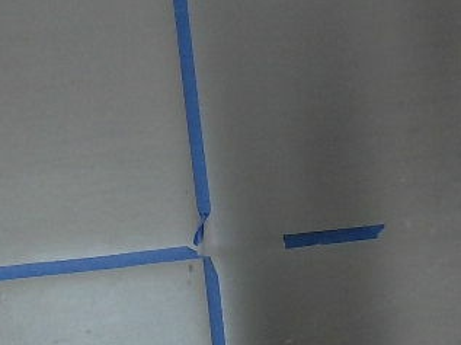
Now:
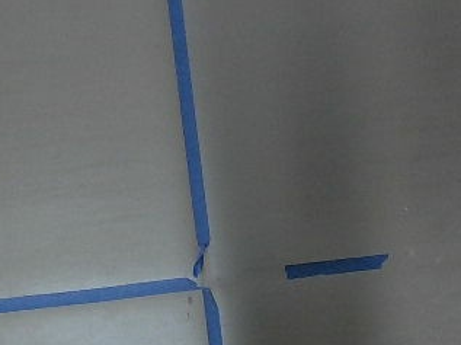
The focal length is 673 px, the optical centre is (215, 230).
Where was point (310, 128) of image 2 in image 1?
[309, 101]
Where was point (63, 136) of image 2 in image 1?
[67, 107]
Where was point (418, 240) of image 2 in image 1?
[413, 211]
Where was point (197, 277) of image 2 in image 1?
[197, 246]
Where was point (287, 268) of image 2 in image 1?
[285, 238]
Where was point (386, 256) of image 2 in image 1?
[382, 227]
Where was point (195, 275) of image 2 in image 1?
[196, 244]
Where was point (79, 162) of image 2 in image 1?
[83, 133]
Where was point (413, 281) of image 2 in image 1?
[409, 251]
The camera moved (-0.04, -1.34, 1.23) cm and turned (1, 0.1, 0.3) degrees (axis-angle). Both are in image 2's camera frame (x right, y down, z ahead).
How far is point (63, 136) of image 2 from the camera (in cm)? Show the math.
In image 1: (67, 107)
Lens distortion: small
Without the rotation = (67, 107) rotated by (-1, -0.1, -0.3) degrees = (66, 120)
Disparity in y = 120 − 136 = -16 px
Pixels from centre = 120 − 230 = -110 px
Depth = (focal length × move down − pixels from centre × move ahead) / disparity = (673 × (-1.34) − (-110) × 1.23) / (-16) = (-901.82 − (-135.3)) / (-16) = -766.52 / (-16) = 47.9 cm
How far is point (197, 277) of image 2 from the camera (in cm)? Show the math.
In image 1: (197, 246)
Lens distortion: small
Without the rotation = (197, 246) rotated by (-1, -0.1, -0.3) degrees = (196, 258)
Disparity in y = 258 − 277 = -19 px
Pixels from centre = 258 − 230 = 28 px
Depth = (focal length × move down − pixels from centre × move ahead) / disparity = (673 × (-1.34) − 28 × 1.23) / (-19) = (-901.82 − 34.44) / (-19) = -936.26 / (-19) = 49.3 cm
